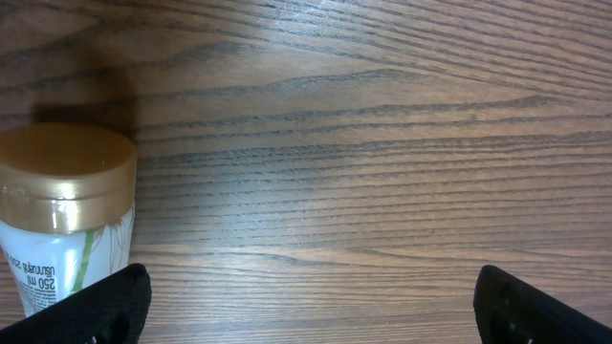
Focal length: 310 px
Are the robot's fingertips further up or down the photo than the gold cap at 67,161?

In the photo, the robot's fingertips appear further down.

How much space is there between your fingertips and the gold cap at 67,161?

4 inches from the fingertips.

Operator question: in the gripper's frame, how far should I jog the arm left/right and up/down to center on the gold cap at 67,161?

It's 4 inches left and 1 inch up.

